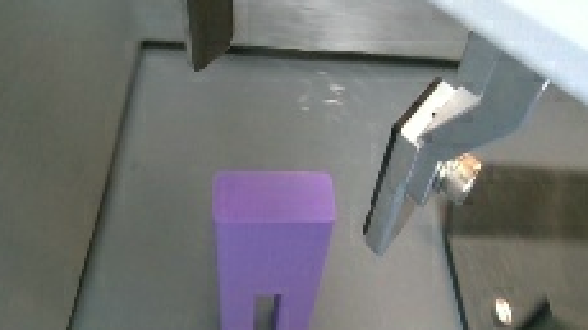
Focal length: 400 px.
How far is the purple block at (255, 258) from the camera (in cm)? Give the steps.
True size ~ 5.0 cm
Endpoints: (218, 258), (325, 258)
Size in the image = 325 - 218 = 107 px
Depth = focal length * true size / size in the image = 400 * 5.0 / 107 = 18.7 cm
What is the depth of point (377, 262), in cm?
27.8
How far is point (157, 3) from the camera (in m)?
0.364
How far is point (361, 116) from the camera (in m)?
0.343
